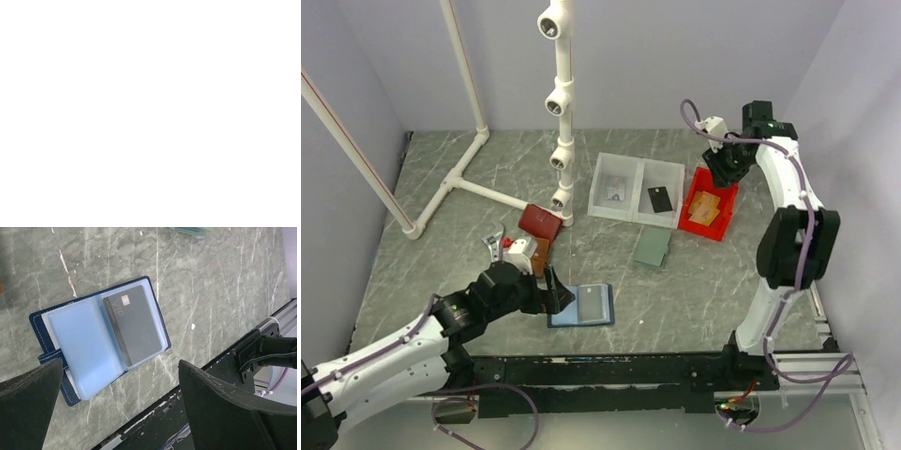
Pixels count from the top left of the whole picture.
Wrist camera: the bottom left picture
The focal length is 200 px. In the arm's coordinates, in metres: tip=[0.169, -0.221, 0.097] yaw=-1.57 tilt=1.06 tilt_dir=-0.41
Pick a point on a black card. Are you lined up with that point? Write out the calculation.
Black card: pixel (134, 329)
Where the gripper would land if lowered vertically: (85, 359)
Offset right in the picture ≈ 0.061 m
Offset up in the picture ≈ 0.033 m
Picture right, in the arm's axes = (cos(yaw), sin(yaw)) = (cos(-1.57), sin(-1.57)) = (0.001, -1.000)
Picture up, in the arm's axes = (-sin(yaw), cos(yaw)) = (1.000, 0.001)
Move = offset right · picture right + offset up · picture up = 0.061 · (0.001, -1.000) + 0.033 · (1.000, 0.001) = (0.033, -0.061) m
Goal = tip + move = (0.169, -0.221) + (0.033, -0.061) = (0.202, -0.282) m
Length of the move = √(0.033² + (-0.061)²) = 0.069 m
Lined up (within 0.02 m)? 0.069 ≥ 0.02, so no
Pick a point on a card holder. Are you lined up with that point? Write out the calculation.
Card holder: pixel (85, 343)
Where the gripper would land if lowered vertically: (85, 359)
Offset right in the picture ≈ 0.001 m
Offset up in the picture ≈ 0.015 m
Picture right, in the arm's axes = (cos(yaw), sin(yaw)) = (cos(-1.57), sin(-1.57)) = (0.001, -1.000)
Picture up, in the arm's axes = (-sin(yaw), cos(yaw)) = (1.000, 0.001)
Move = offset right · picture right + offset up · picture up = 0.001 · (0.001, -1.000) + 0.015 · (1.000, 0.001) = (0.015, -0.001) m
Goal = tip + move = (0.169, -0.221) + (0.015, -0.001) = (0.184, -0.222) m
Length of the move = √(0.015² + (-0.001)²) = 0.015 m
Lined up (within 0.02 m)? 0.015 < 0.02, so yes
